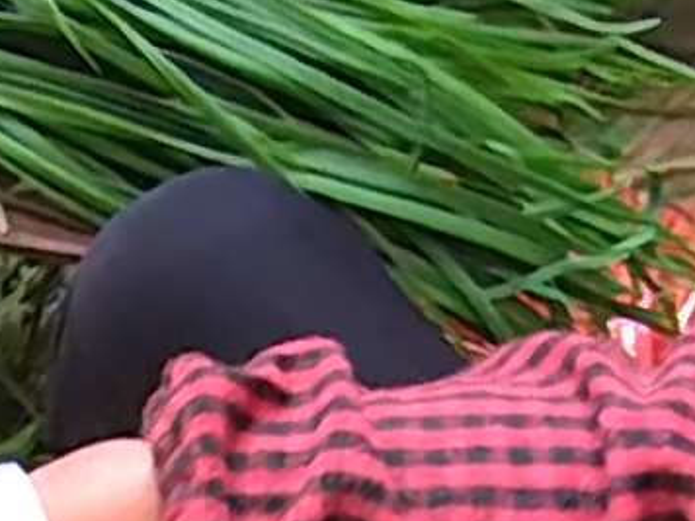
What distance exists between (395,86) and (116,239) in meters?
0.180

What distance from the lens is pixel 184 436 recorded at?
12.16 inches

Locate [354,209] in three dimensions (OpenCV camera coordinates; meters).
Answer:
(0.003, -0.022, 0.574)

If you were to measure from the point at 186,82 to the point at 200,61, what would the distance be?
1.5 centimetres

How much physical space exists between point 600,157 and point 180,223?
0.259 meters

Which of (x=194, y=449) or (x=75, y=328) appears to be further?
(x=75, y=328)

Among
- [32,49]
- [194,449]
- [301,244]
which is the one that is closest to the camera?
[194,449]

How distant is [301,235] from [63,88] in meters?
0.166

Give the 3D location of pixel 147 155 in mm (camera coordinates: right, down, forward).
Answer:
(-86, -45, 554)

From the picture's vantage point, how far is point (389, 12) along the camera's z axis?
0.605 meters

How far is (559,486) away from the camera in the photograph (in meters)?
0.319

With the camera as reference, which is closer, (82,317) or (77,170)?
(82,317)

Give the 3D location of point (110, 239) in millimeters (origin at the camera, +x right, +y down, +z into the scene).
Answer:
(-83, -7, 453)

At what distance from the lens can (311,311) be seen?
1.416 feet

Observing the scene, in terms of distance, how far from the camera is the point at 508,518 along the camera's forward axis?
31.5cm

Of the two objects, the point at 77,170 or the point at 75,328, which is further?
the point at 77,170

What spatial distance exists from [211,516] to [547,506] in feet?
0.259

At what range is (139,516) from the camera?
31.4 centimetres

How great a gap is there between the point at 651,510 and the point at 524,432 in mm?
34

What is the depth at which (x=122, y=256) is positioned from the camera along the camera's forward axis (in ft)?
1.480

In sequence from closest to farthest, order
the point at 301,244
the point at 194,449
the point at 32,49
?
1. the point at 194,449
2. the point at 301,244
3. the point at 32,49

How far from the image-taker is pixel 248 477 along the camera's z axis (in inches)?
12.58

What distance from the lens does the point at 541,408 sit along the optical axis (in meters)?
0.333
